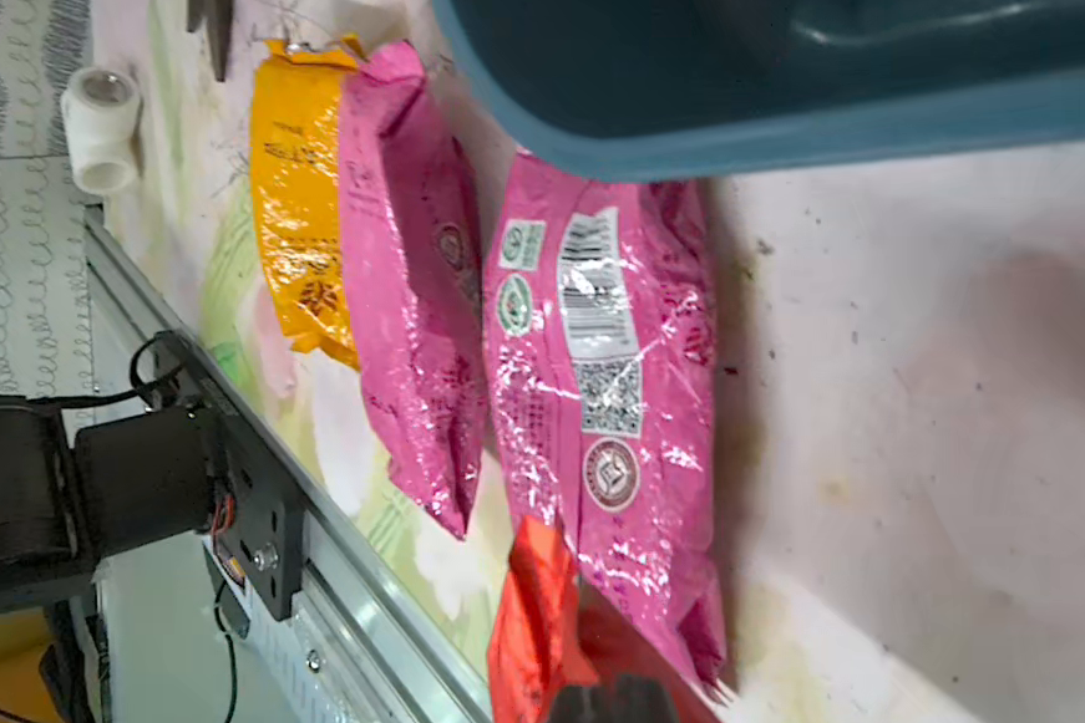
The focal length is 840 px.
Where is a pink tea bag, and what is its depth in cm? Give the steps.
Location: (407, 200)
Opposite edges: (402, 42), (420, 505)
Size in the image = √((420 - 402)² + (505 - 42)²) = 463 px
Physical size ≈ 12.7 cm
Distance = focal length · physical size / size in the image = 840 · 12.7 / 463 = 23.0 cm
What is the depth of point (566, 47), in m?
0.144
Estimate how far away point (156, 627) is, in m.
0.622
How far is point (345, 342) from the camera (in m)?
0.303
